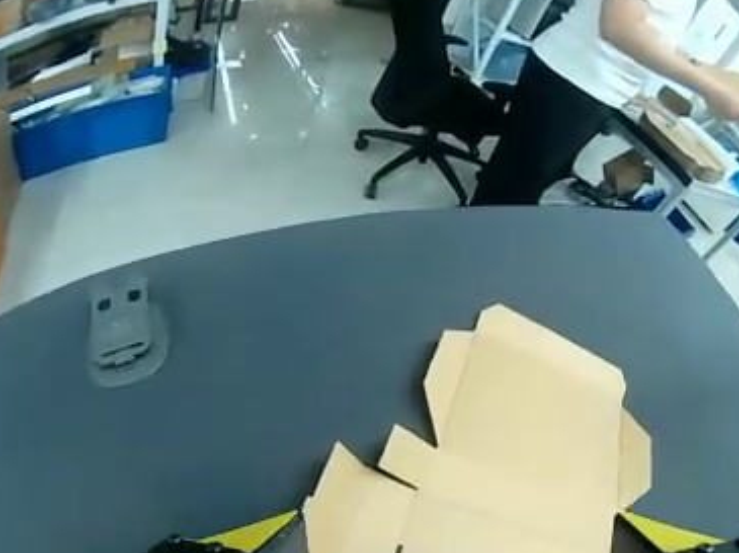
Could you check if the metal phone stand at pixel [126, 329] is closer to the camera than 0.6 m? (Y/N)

Y

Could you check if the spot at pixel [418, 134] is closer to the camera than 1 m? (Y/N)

N

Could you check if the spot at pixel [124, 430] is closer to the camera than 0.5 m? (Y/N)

Y

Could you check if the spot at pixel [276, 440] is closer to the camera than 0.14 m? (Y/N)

N

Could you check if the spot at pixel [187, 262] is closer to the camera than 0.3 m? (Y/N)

N

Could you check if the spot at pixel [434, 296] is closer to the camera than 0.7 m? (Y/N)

Y

